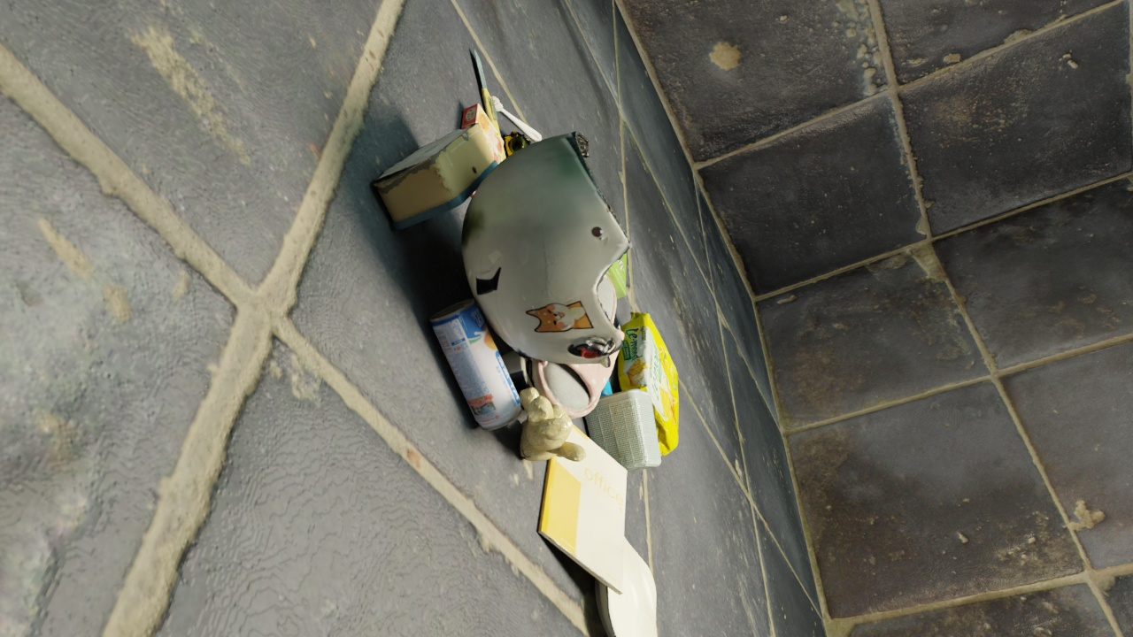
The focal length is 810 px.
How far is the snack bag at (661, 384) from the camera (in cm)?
145.5
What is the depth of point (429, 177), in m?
0.86
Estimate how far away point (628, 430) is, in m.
1.16
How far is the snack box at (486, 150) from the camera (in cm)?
111.4
